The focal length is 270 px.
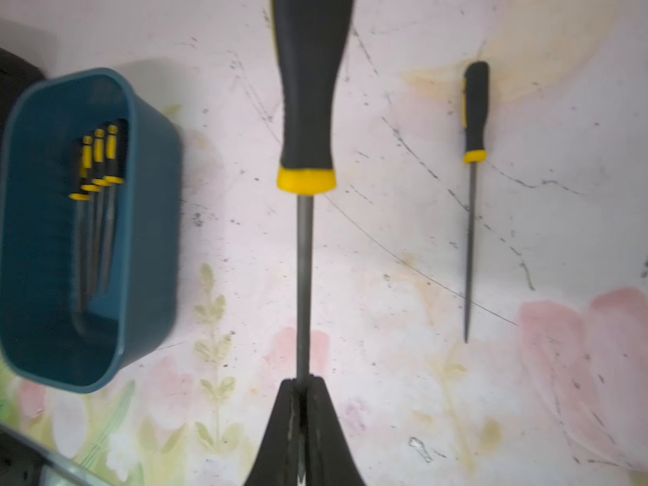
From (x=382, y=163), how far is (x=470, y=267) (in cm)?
9.4

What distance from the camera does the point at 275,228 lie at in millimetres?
237

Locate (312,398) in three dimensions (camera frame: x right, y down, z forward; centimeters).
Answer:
(-0.4, 4.3, 8.2)

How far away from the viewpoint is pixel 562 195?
0.632ft

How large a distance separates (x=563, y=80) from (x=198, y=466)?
1.328 feet

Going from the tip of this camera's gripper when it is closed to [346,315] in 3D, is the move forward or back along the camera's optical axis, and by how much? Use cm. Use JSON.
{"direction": "forward", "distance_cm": 12.5}

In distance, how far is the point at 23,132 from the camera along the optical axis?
23.9cm

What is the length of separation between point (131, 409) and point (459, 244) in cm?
34.0

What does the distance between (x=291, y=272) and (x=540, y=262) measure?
174 millimetres

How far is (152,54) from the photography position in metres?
0.276

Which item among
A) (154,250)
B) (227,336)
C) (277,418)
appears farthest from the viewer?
(227,336)

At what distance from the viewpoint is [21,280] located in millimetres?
241

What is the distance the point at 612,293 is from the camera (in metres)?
0.185

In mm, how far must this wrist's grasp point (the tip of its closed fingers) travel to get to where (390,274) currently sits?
135

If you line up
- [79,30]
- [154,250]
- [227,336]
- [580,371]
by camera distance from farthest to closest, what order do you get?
1. [79,30]
2. [227,336]
3. [154,250]
4. [580,371]

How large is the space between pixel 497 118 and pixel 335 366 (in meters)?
0.208

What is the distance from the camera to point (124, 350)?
0.625 ft

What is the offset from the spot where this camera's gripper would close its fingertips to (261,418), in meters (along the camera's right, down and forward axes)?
(-0.047, 0.092, 0.137)

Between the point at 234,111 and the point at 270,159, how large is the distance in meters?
0.061

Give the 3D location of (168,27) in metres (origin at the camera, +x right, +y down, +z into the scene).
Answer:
(-0.166, -0.215, 0.272)

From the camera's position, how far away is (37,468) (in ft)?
0.935

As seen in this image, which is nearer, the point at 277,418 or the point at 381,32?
the point at 277,418

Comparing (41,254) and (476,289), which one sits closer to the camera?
(476,289)

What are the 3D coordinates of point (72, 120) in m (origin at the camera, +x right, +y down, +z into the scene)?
(-0.266, -0.121, 0.261)

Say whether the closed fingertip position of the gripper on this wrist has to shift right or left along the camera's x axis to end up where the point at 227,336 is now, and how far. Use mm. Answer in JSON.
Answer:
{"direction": "left", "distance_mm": 80}

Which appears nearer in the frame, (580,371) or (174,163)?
(580,371)

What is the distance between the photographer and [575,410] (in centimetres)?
18.7
